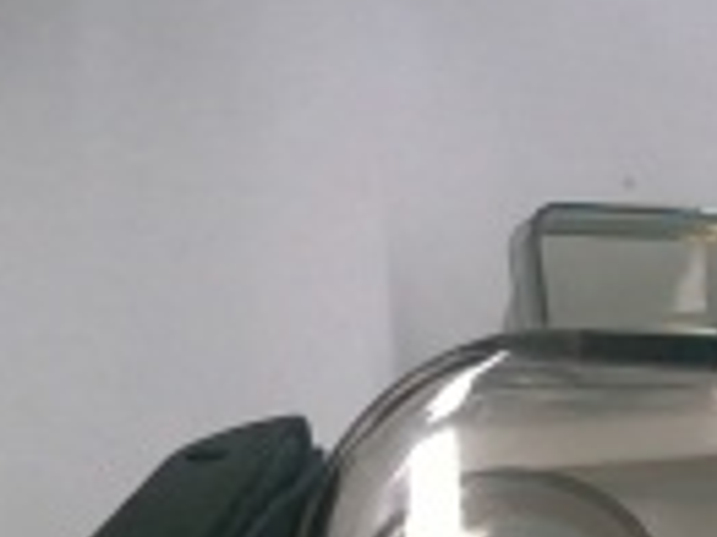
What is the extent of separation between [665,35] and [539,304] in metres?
0.113

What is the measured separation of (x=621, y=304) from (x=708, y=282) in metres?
0.017

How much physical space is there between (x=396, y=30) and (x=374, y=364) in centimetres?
8.1

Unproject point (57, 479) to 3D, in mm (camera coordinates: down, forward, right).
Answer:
(37, 216, -51)

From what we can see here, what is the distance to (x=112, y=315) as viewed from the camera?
23.3 cm

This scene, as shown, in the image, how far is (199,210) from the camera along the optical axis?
24.5cm

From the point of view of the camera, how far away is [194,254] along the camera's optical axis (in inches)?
9.45

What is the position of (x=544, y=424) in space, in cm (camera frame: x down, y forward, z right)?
(1.0, 7.7, 1.2)

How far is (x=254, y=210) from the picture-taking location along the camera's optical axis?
246mm

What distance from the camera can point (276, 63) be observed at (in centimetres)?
26.4

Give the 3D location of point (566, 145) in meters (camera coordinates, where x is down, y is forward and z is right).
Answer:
(-0.027, 0.259, 0.046)

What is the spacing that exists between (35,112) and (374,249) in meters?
0.071

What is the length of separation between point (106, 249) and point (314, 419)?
0.169 ft

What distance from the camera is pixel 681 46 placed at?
27.5 cm

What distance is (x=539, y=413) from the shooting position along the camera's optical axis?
0.078 meters

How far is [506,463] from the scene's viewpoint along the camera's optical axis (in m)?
0.077

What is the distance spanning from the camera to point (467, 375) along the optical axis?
8.0 cm
